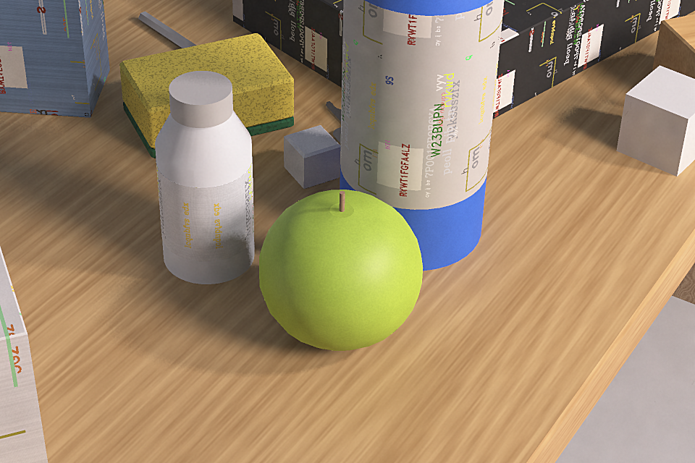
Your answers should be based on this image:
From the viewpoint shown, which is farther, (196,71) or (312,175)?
(312,175)

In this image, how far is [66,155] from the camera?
82.3 cm

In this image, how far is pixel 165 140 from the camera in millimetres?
699

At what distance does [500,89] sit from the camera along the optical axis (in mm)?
848

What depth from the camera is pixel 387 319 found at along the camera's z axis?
2.196 ft

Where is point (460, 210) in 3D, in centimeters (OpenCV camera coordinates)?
(5.7, -1.0, 73.4)

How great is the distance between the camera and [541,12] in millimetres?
853

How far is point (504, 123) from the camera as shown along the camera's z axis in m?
0.856

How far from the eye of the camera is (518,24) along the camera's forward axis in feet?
2.763

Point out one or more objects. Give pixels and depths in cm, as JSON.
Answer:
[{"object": "block", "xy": [312, 156], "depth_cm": 78.9}, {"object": "cube", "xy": [660, 121], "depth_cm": 80.7}]

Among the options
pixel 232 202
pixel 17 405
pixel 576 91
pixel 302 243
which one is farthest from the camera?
pixel 576 91

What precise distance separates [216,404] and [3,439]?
10.3 cm

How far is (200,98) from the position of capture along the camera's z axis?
68.4cm

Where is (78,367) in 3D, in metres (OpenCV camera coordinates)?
(-0.127, 0.064, 0.689)

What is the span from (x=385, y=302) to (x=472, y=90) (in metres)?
0.111

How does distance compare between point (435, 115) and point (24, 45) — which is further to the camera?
point (24, 45)

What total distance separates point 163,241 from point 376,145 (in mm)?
121

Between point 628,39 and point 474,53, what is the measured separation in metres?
0.275
